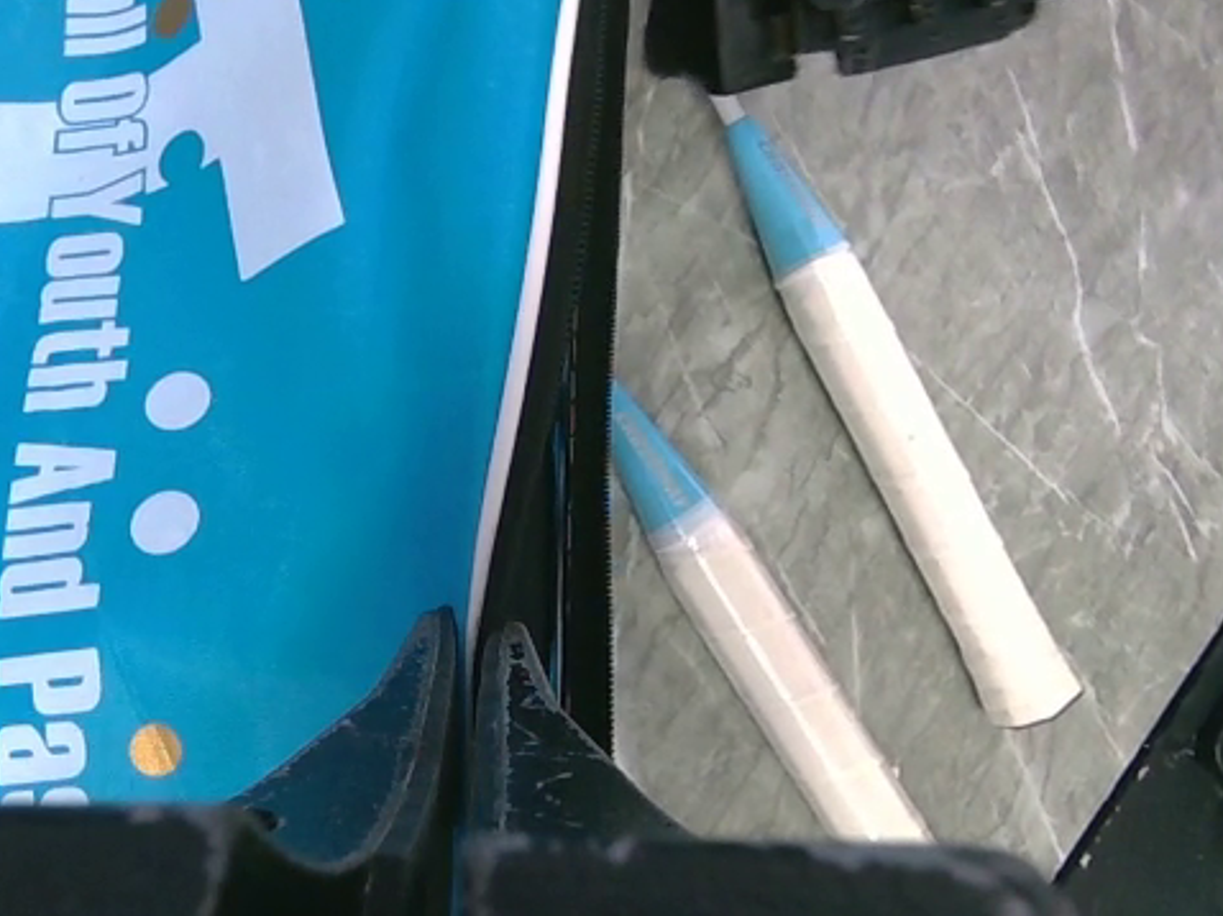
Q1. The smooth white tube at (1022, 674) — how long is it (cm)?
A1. 16.0 cm

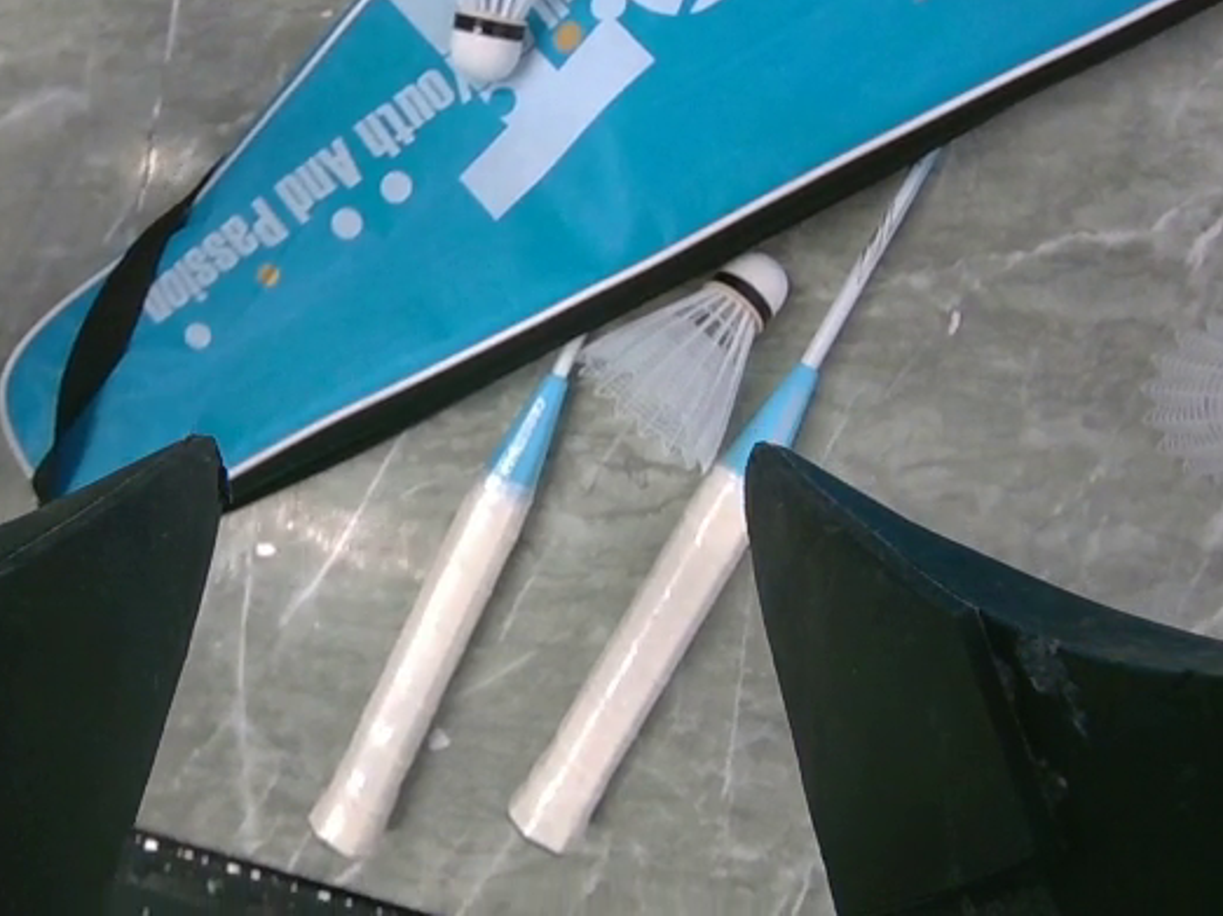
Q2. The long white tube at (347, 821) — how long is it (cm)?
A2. 21.9 cm

